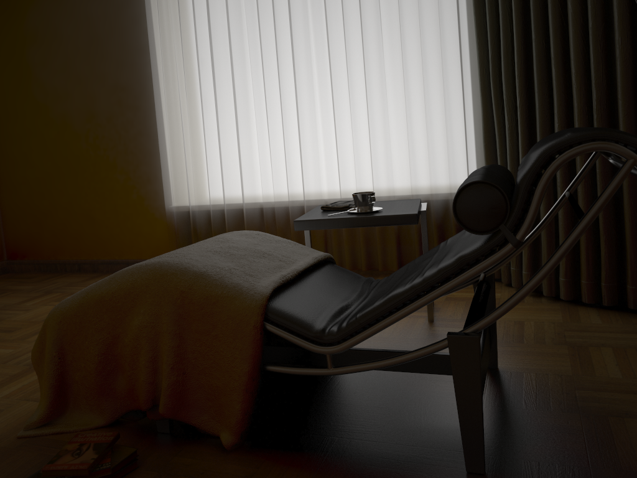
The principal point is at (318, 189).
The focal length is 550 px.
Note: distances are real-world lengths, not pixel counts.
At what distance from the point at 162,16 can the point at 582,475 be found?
340 centimetres

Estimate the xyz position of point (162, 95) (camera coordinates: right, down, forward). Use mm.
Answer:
(-1057, -634, 3711)

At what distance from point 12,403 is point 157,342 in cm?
78

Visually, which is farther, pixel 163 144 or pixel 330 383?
pixel 163 144

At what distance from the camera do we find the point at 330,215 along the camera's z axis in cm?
228

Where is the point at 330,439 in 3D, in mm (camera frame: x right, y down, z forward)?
(32, 693, 1522)

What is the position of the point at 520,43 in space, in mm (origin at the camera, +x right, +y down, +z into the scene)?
(947, -684, 2571)

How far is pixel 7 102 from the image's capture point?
4322mm

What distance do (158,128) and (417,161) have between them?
5.84ft

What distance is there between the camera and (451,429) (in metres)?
1.52

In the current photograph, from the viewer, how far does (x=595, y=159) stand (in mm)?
1684

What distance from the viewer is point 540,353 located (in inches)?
77.8

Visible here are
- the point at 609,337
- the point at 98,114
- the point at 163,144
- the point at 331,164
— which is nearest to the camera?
the point at 609,337

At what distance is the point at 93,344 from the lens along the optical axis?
66.8 inches

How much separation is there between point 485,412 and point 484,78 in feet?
5.88

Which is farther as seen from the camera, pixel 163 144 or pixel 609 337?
pixel 163 144

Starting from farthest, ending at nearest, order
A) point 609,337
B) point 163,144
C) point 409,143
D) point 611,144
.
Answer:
point 163,144 > point 409,143 > point 609,337 > point 611,144

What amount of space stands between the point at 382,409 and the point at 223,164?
223 cm

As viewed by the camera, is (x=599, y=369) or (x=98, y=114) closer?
(x=599, y=369)

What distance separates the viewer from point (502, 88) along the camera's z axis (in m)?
2.77

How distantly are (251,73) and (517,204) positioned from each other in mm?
2490

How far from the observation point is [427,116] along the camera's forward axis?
10.1ft

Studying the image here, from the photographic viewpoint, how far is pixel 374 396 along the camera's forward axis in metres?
1.75
